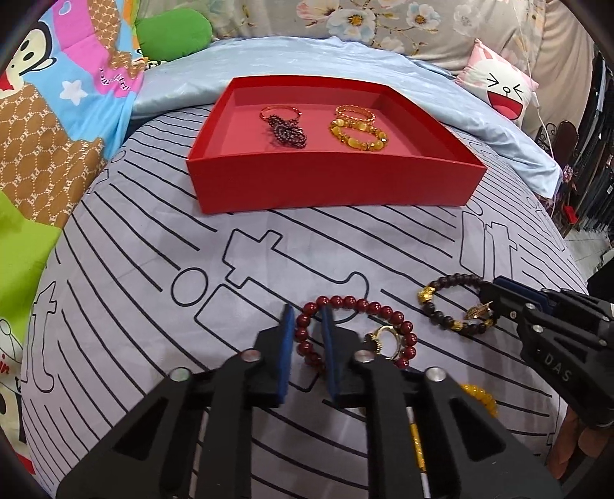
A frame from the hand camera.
1. Tell me the distance from the viewpoint to the open red box at <334, 184>. Reply in plain English.
It's about 6.1 inches away.
2. What's the depth to the light blue blanket at <383, 57>? Reply in plain English.
25.9 inches, roughly.
3. Measure the light blue blanket at <383, 57> to the open red box at <334, 184>, straight line. Reply in plain English.
Approximately 35.8 inches.
4. I'd like the distance from the camera to point <444, 257>. Reply in plain English.
It's 6.2 inches away.
5. how far point <382, 139> from point <303, 67>
Reply in plain English.
That's roughly 10.6 inches.
6. Of the two, point <273, 242> and point <165, 367>, which one is farther back? Reply in plain English.
That would be point <273, 242>.
7. Which is at less depth: point <255, 202> or point <303, 67>? Reply in plain English.
Should be point <255, 202>.
8. What's the z-distance of point <107, 294> from the camera? Reply in plain English.
That's 4.5 inches.
